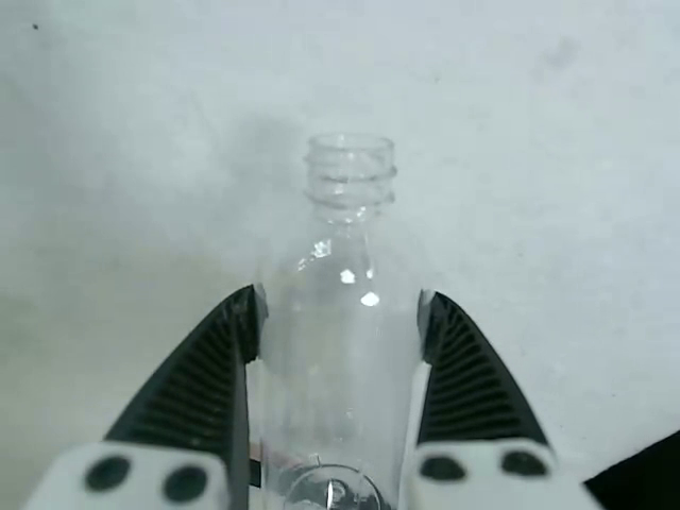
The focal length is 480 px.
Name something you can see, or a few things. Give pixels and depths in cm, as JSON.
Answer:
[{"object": "uncapped bottle", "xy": [347, 211], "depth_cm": 14.7}]

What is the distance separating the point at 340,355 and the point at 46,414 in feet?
0.365

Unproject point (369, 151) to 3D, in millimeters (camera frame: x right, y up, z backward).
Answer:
(5, 31, -144)

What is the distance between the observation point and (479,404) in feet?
0.303

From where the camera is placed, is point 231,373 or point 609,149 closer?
point 231,373

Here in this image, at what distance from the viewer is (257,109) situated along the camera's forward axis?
0.141 metres

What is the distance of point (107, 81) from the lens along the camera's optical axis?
5.47 inches

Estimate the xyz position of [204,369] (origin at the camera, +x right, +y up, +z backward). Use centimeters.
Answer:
(-3.1, -2.3, -9.8)

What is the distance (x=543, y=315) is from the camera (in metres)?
0.166

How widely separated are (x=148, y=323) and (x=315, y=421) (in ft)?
0.214

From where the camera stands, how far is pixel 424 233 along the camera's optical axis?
154 millimetres

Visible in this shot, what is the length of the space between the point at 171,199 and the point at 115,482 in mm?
98

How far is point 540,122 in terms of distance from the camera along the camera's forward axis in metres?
0.145

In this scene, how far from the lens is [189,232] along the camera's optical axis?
0.504 ft

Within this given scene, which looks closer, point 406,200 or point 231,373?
point 231,373

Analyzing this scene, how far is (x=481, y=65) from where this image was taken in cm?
13.9

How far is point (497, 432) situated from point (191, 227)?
110 millimetres
